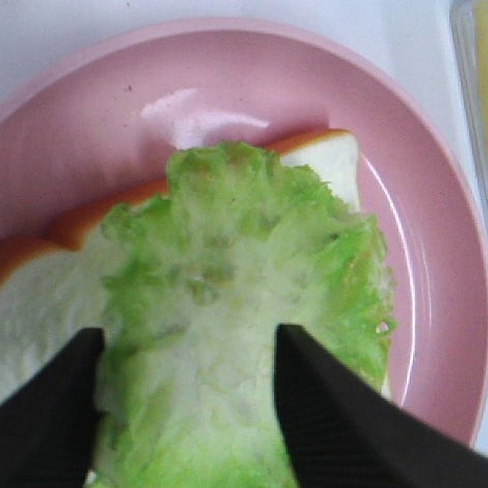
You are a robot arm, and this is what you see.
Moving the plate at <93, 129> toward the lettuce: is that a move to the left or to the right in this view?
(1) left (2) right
(2) right
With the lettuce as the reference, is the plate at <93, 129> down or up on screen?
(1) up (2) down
(1) up
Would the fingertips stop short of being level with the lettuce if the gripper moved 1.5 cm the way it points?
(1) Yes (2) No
(1) Yes
